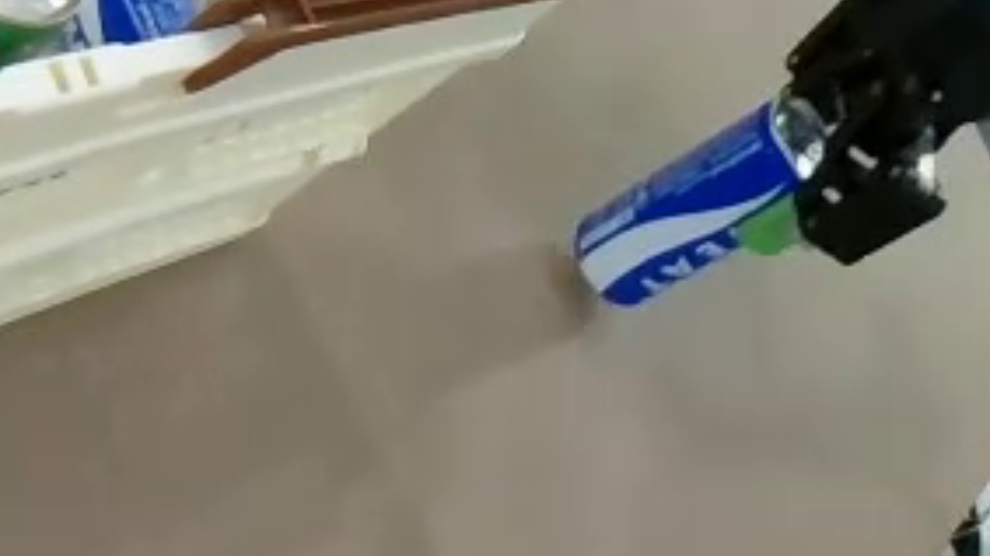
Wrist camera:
Question: In the real world, how wide is the blue can seen at column 704, row 204?
1) 0.046 m
2) 0.097 m
Answer: 1) 0.046 m

Question: Please report the distance between the lens and the blue can seen at column 704, row 204.
1) 0.824 m
2) 1.904 m
3) 0.542 m
4) 1.252 m
Answer: 3) 0.542 m

